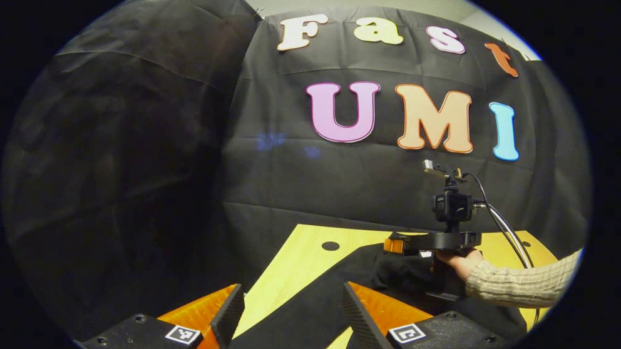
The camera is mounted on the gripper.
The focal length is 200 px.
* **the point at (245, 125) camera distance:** 852 millimetres.
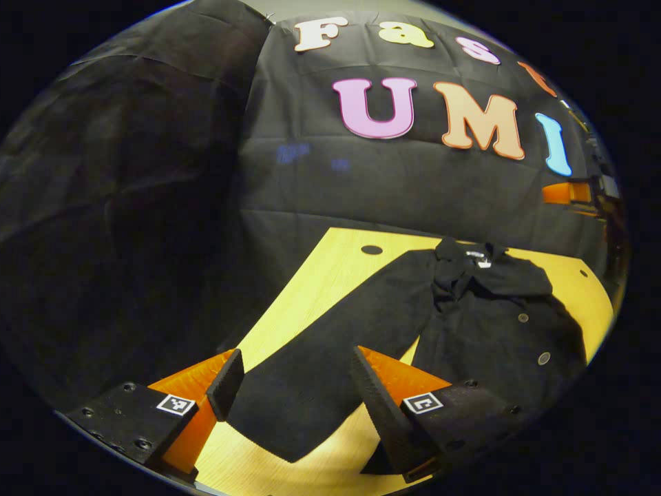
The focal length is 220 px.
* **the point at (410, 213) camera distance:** 700 millimetres.
